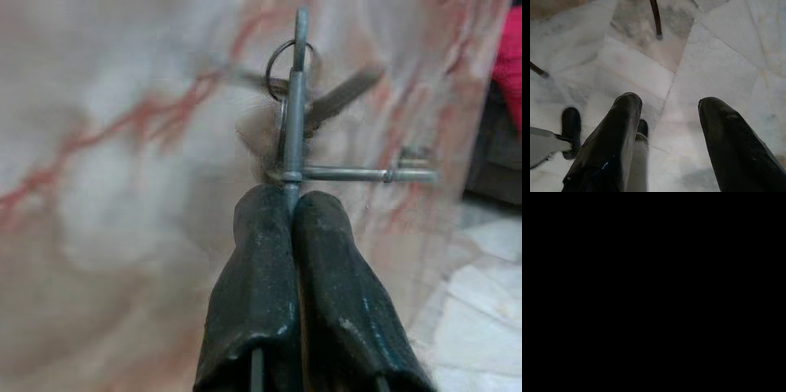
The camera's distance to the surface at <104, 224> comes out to 12.5 cm.
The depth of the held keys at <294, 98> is 10.5 cm.
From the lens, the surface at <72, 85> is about 10.1 cm away.
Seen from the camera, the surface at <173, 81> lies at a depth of 12.5 cm.
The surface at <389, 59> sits 22.9 cm from the camera.
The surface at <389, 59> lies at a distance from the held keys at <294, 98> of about 15.8 cm.
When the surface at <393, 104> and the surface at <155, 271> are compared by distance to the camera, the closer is the surface at <155, 271>.
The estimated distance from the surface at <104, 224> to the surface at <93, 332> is 4.9 cm.
